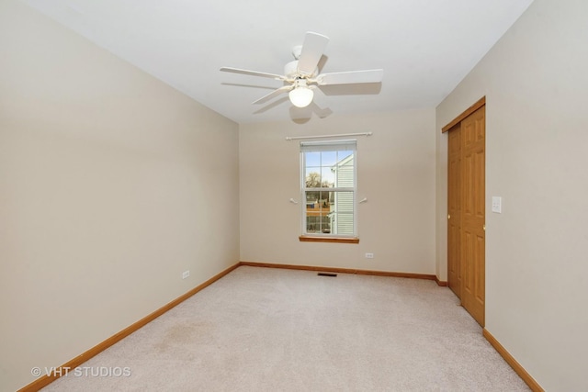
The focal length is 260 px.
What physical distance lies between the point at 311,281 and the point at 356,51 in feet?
9.47

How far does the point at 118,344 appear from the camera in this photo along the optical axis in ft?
7.20

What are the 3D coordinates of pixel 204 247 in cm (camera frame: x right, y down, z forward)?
(-121, 70, 353)

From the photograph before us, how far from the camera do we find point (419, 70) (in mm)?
2545

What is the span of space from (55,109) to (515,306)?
3512 mm

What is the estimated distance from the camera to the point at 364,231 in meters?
4.01

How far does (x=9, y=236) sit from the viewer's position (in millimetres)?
1555

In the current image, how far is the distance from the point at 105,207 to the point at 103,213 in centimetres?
5

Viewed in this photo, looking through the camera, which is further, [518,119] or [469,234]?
[469,234]

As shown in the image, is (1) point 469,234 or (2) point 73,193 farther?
(1) point 469,234

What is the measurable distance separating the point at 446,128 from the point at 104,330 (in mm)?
4125

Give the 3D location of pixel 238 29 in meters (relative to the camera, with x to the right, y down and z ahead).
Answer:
(-0.40, -1.21, 1.89)

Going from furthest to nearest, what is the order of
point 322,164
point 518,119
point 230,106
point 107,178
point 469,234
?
point 322,164 → point 230,106 → point 469,234 → point 107,178 → point 518,119

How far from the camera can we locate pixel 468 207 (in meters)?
2.76

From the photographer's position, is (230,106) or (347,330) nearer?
(347,330)

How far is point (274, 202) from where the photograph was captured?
4.38 metres

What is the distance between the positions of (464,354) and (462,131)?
2.16 meters

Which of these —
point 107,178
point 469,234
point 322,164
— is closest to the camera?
point 107,178

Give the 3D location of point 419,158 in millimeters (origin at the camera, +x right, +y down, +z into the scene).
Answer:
(1822, -547, 3779)

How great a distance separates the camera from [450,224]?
131 inches

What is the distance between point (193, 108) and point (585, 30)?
3370 mm

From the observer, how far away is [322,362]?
1.97 m

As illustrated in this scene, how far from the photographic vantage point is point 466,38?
2002 mm
